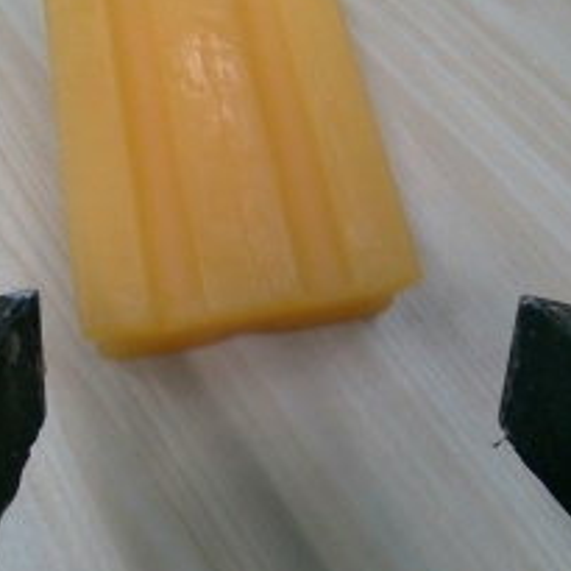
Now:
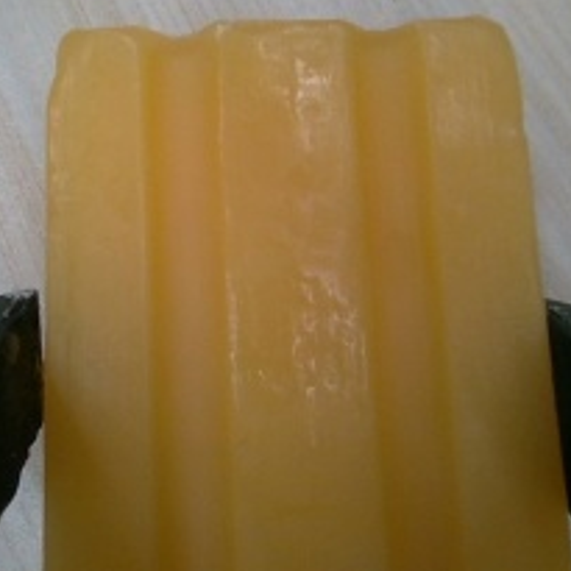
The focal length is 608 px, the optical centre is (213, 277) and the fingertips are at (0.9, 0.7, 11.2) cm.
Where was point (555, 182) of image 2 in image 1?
[372, 26]
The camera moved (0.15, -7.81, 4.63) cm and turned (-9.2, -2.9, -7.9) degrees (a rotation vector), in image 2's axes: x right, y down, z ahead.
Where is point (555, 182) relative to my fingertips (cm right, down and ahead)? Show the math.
In image 1: (372, 26)
Lens distortion: small
Without the rotation = (372, 26) rotated by (9.2, 2.9, 7.9) degrees = (464, -73)
Parallax in y = -73 − 182 = -255 px
Pixels from centre = -73 − 277 = -350 px
Depth = (focal length × move down − pixels from centre × move ahead) / parallax = (608 × (-7.81) − (-350) × 4.63) / (-255) = (-4748.48 − (-1620.5)) / (-255) = -3127.98 / (-255) = 12.3 cm
Right of the camera = (x − centre x) × depth / focal length = (555 − 213) × 12.3 / 608 = 6.9 cm
Down from the camera = (y − centre y) × depth / focal length = (182 − 277) × 12.3 / 608 = -1.9 cm
From the fingertips = (right, down, depth) − fingertips = (6.9, -1.9, 12.3) − (0.9, 0.7, 11.2) = (6.0, -2.6, 1.1) cm
Is that point where the fingertips would close? no
